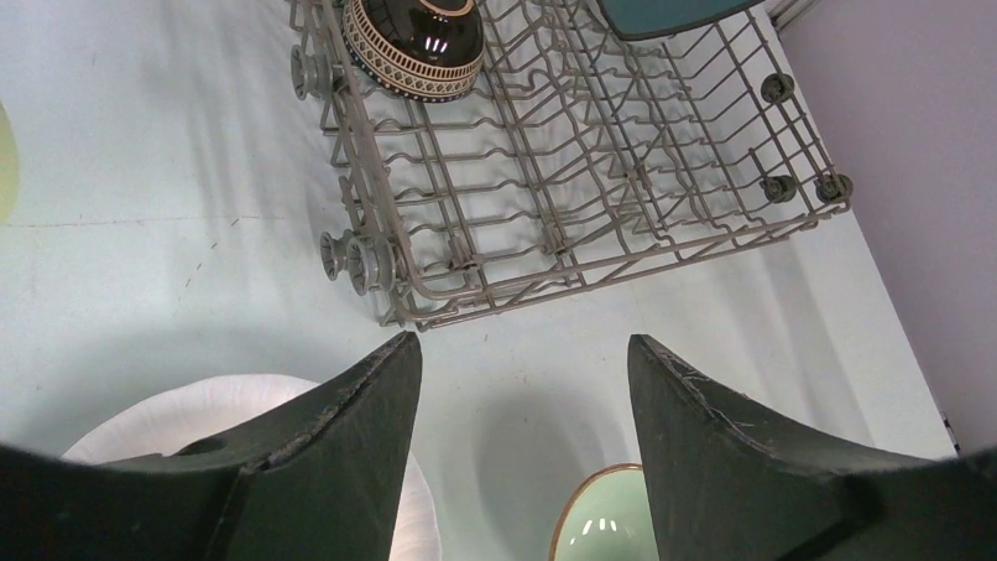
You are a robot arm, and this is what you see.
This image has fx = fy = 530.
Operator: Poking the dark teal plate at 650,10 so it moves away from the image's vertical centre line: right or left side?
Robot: left
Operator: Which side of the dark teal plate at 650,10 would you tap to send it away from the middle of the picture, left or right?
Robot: left
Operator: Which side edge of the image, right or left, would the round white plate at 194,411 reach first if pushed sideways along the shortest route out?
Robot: left
